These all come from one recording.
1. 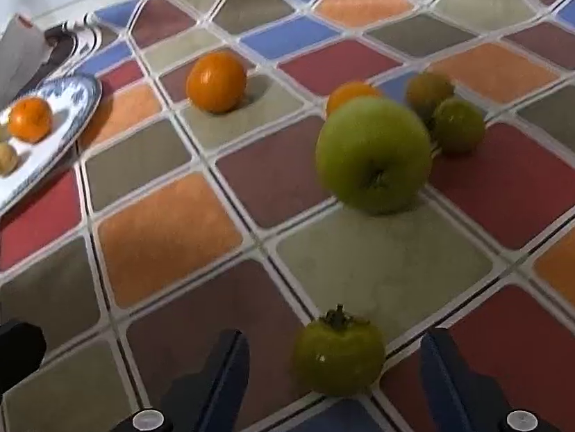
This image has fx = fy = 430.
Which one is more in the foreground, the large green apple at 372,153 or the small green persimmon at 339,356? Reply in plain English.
The small green persimmon, by the look of it.
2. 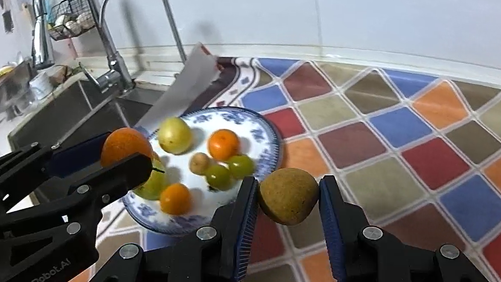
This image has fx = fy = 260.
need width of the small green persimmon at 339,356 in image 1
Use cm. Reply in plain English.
roughly 2.9 cm
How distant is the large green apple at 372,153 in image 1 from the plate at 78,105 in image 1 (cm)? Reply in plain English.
Best guess: 28.0 cm.
